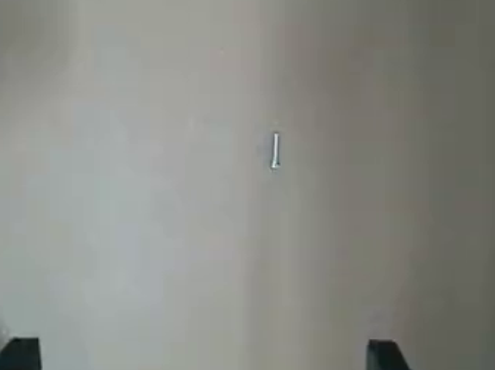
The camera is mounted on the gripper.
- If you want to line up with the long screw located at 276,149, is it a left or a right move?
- Right, that's it.
